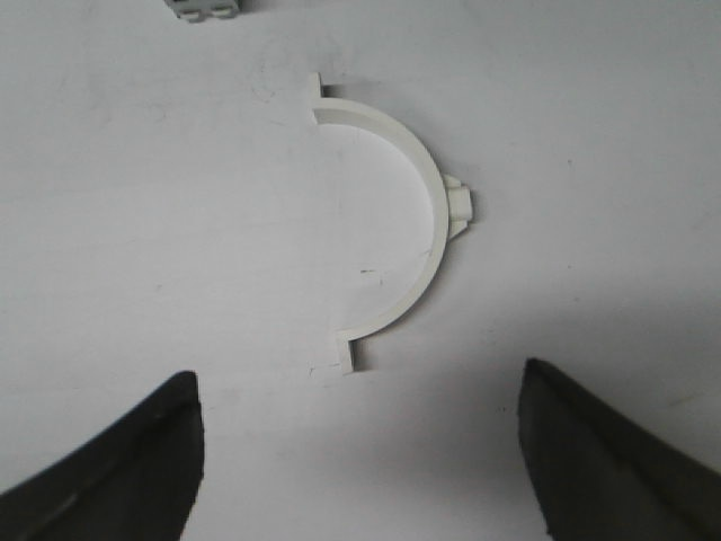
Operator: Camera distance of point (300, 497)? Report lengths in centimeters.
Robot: ~27.3 centimeters
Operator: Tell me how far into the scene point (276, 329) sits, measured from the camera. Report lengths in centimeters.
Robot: ~28.4 centimeters
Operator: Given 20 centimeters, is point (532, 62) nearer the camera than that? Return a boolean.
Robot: false
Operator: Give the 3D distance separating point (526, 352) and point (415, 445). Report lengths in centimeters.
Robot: ~7.2 centimeters
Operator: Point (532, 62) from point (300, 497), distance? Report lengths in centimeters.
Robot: ~25.1 centimeters
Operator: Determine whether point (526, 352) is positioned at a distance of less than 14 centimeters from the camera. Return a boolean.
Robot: false
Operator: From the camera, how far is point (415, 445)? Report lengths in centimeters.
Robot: ~27.3 centimeters
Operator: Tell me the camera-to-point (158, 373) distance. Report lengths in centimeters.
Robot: ~28.5 centimeters
